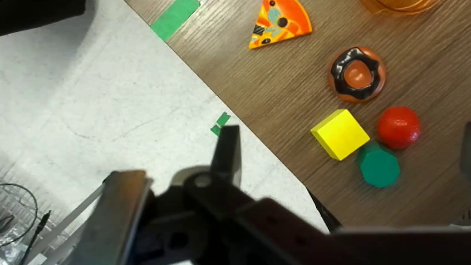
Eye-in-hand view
Am I right that the red ball is wider than 2 inches?
1: No
2: Yes
=> 1
The green block seen at (377, 160): how wide?
1: 1.0 inches
2: 1.5 inches
3: 2.1 inches
=> 2
how wide would u say the yellow block seen at (340, 135) is
1: 1.7 inches
2: 3.1 inches
3: 5.5 inches
4: 9.7 inches
=> 1
